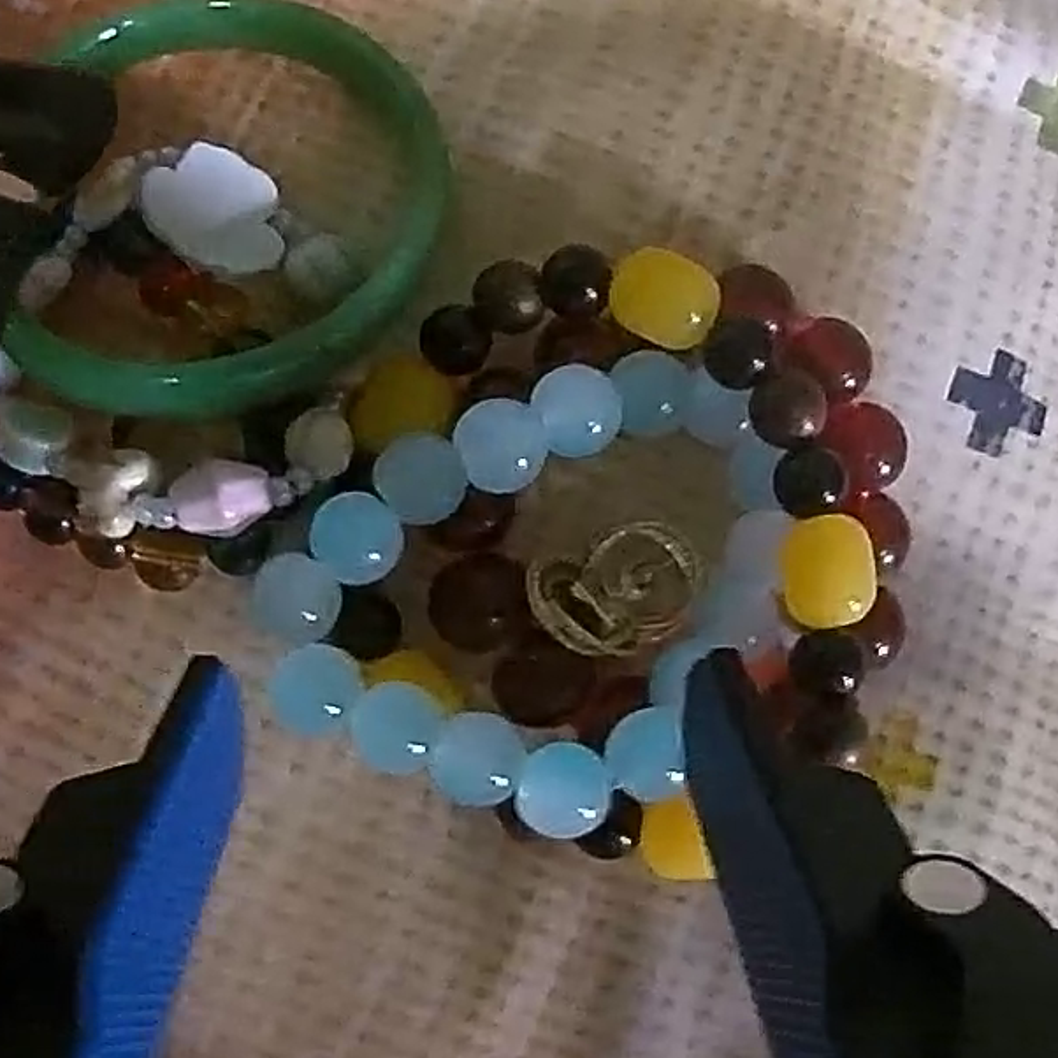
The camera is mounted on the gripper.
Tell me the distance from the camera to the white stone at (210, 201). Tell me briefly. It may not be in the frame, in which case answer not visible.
Looks like 14.6 centimetres.
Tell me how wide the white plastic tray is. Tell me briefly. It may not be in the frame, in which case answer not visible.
not visible
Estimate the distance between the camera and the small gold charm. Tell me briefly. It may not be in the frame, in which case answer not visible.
Depth: 14.2 centimetres.
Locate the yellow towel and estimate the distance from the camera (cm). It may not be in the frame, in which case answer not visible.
not visible
